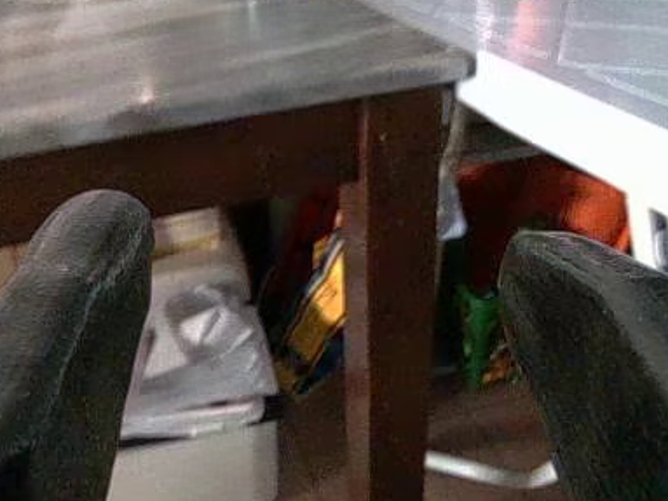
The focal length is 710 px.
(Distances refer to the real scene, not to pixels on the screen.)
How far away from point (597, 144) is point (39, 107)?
13.60 inches

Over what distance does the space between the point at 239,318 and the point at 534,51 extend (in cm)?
58.8

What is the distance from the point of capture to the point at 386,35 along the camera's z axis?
1.807 ft

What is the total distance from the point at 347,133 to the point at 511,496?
0.734 metres

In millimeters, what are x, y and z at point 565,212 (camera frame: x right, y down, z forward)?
(330, -57, 1038)

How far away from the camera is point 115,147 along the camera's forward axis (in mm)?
442

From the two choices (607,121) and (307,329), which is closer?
(607,121)

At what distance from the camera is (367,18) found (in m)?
0.602

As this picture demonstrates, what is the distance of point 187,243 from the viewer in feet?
3.515

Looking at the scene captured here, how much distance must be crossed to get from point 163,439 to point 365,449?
28.3 centimetres

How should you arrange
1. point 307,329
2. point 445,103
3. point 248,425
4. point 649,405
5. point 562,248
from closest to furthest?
point 649,405 → point 562,248 → point 445,103 → point 248,425 → point 307,329

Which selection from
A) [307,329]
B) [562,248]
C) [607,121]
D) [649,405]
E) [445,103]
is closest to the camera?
[649,405]

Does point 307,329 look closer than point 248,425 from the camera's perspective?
No

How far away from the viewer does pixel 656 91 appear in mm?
425

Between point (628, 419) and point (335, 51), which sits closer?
point (628, 419)

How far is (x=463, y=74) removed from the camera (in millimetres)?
506

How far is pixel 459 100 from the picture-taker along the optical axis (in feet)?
1.780

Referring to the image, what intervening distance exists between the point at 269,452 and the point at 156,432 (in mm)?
172

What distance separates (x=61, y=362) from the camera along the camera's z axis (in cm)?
6.5

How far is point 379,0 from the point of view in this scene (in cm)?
67.9

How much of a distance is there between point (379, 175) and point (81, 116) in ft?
0.733

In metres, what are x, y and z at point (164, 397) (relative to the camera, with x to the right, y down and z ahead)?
(-0.209, 0.179, 0.876)

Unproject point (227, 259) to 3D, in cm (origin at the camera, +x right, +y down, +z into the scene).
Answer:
(-15.9, 1.1, 105.0)
